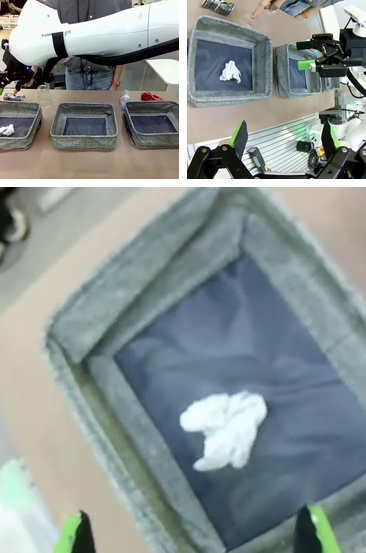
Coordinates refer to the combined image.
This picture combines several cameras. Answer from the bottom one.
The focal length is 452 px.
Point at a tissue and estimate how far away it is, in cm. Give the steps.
Location: (222, 429)
Endpoints: (221, 394), (227, 464)
Size in pixels = √((227 - 221)² + (464 - 394)²) = 70 px
Actual size ≈ 5.7 cm
Distance = focal length × actual size / size in pixels = 452 × 5.7 / 70 = 36.8 cm
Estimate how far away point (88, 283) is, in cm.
35.3
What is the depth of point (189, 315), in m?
0.394
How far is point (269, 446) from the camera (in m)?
0.363
